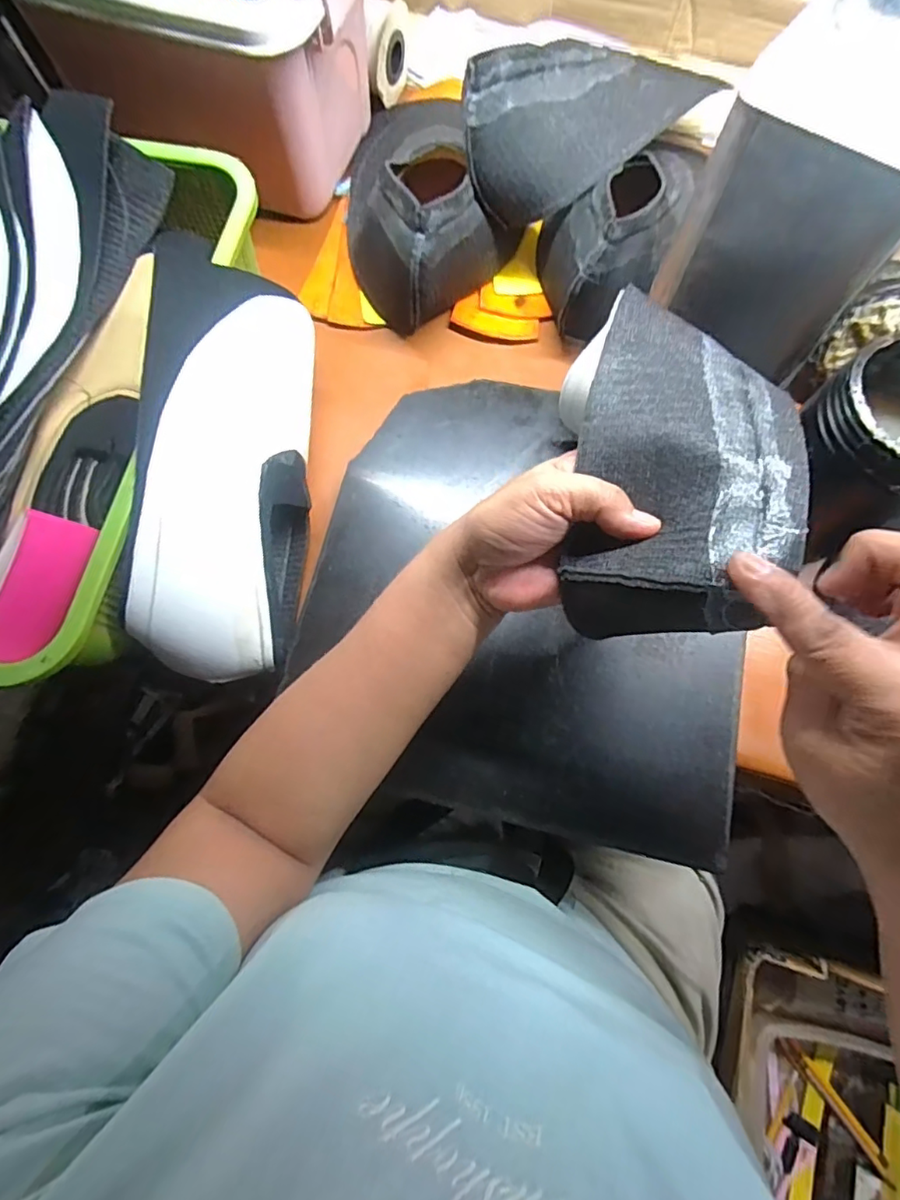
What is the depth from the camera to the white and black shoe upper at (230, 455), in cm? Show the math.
Edges: (235, 269), (204, 682)
Real span across the line of sight: about 29.1 cm
Apparent span = sqrt((235 - 204)^2 + (682 - 269)^2) = 414 px
Focal length: about 550 px
Distance = focal length * real span / apparent span = 550 * 29.1 / 414 = 38.7 cm
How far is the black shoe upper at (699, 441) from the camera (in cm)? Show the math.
Edges: (633, 287), (633, 635)
Real span across the line of sight: about 16.7 cm
Apparent span = 635 - 287 = 348 px
Distance = focal length * real span / apparent span = 550 * 16.7 / 348 = 26.4 cm
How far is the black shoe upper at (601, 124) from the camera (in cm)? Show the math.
Edges: (503, 226), (707, 75)
Real span across the line of sight: about 19.5 cm
Apparent span = sqrt((707 - 503)^2 + (226 - 75)^2) = 254 px
Distance = focal length * real span / apparent span = 550 * 19.5 / 254 = 42.2 cm
